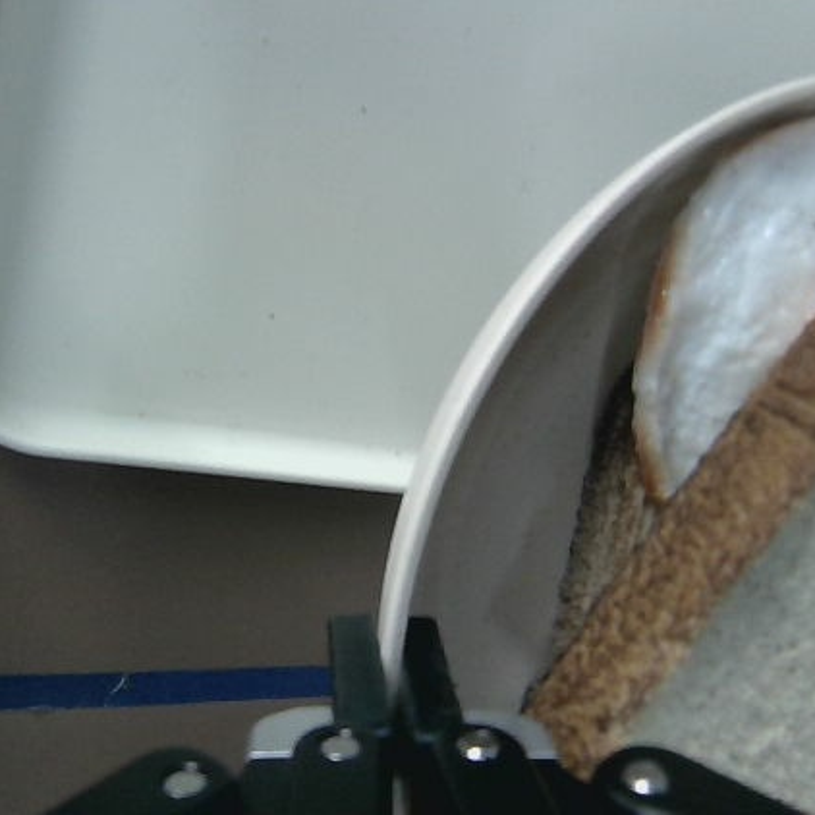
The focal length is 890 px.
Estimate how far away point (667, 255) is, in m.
0.15
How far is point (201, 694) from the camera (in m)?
0.26
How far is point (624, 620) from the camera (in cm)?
15.5
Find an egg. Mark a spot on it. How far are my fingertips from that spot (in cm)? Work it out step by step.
Where the fingertips would meet: at (379, 675), depth ≈ 16.0 cm
Egg: at (779, 236), depth ≈ 14.9 cm
Forward = object depth − fingertip depth = 14.9 − 16.0 = -1.1 cm
Right of the fingertips ≈ 6.6 cm
Down from the fingertips ≈ -7.7 cm
Total distance = √(forward² + right² + down²) = √((-1.1)² + 6.6² + (-7.7)²) = 10.2 cm
